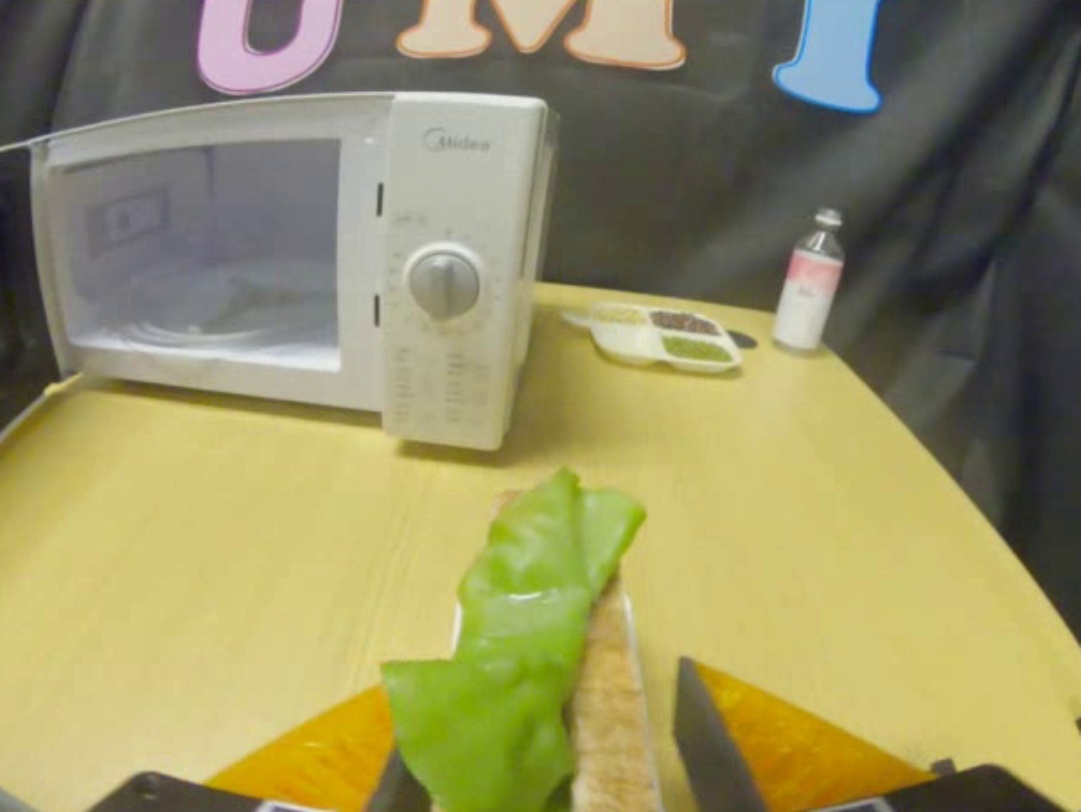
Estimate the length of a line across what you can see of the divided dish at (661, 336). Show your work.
Real span ≈ 18.2 cm
Edge pixels: (583, 328), (741, 349)
Span in the image = √((741 - 583)² + (349 - 328)²) = 159 px
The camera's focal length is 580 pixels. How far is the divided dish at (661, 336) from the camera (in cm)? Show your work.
Depth = focal length × real span / span in the image = 580 × 18.2 / 159 = 66.4 cm
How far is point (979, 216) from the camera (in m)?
0.66
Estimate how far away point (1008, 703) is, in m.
0.23
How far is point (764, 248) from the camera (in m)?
0.74
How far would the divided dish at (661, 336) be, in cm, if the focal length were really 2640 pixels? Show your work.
Depth = focal length × real span / span in the image = 2640 × 18.2 / 159 = 302.2 cm
